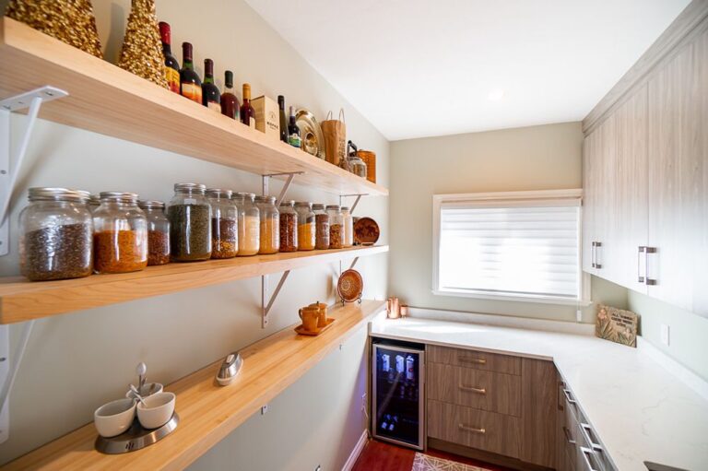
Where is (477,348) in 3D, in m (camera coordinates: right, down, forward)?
(0.93, 0.86, 2.28)

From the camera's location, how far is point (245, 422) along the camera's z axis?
4.16 ft

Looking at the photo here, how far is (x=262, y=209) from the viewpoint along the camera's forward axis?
119 cm

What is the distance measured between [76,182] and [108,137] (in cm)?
15

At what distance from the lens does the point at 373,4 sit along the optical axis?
4.30ft

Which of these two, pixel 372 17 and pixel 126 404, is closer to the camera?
pixel 126 404

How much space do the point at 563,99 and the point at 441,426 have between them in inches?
105

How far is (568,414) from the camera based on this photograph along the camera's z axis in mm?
1888

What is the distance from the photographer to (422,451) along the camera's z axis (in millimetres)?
2428

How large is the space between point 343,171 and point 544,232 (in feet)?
7.16

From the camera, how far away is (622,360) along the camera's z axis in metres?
2.07

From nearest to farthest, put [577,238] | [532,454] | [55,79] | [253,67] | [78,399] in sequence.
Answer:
[55,79]
[78,399]
[253,67]
[532,454]
[577,238]

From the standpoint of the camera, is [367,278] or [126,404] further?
[367,278]

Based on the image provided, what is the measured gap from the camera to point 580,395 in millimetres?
1641

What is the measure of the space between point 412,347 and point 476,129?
6.88ft

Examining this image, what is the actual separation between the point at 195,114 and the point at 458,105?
215 cm

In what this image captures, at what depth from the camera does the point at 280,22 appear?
56.4 inches

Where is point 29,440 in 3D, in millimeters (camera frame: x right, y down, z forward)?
(-733, 463, 680)

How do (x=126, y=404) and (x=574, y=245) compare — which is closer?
(x=126, y=404)

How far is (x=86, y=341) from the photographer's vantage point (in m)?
0.78

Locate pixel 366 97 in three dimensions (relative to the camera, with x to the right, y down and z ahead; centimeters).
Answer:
(9, -102, 223)

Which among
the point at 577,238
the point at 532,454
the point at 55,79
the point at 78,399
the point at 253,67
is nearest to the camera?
the point at 55,79

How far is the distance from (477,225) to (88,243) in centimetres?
290
